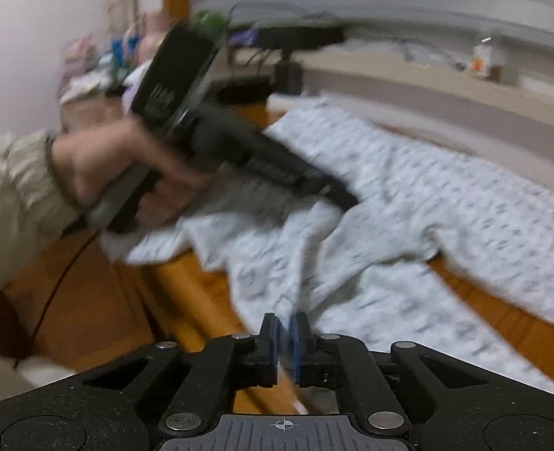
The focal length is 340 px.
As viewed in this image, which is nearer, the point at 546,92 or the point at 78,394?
the point at 78,394

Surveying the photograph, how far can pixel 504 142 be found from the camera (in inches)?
14.93

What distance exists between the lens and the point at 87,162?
0.247 meters

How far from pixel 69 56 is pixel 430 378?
1.822 meters

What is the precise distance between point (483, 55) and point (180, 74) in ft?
1.386

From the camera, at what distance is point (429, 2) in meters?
0.434

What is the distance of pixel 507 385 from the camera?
0.058 meters

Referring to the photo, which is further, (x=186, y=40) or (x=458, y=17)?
(x=458, y=17)

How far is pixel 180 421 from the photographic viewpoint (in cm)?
5.5

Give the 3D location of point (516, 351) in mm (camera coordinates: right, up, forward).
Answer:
(157, -82, 176)

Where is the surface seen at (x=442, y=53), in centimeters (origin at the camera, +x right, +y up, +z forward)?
(26.3, 27.7, 45.9)

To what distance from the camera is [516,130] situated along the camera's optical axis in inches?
14.12

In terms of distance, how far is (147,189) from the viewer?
0.866ft

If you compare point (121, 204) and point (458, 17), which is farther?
point (458, 17)

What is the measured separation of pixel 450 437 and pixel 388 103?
539 millimetres

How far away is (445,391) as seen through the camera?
6.1 cm

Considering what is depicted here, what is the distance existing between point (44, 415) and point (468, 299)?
25.0cm

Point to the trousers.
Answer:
[485, 230]
